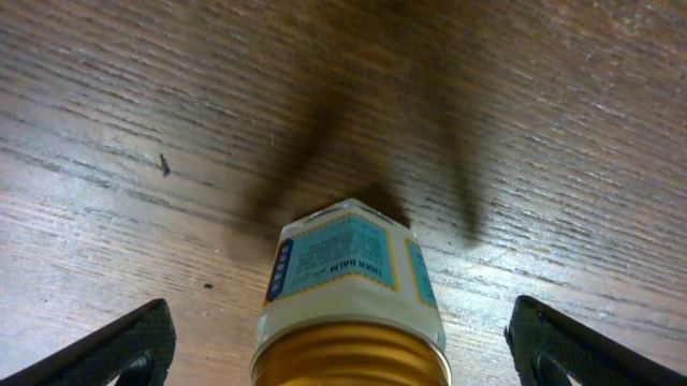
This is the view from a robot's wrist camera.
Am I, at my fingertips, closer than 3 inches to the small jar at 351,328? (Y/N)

Y

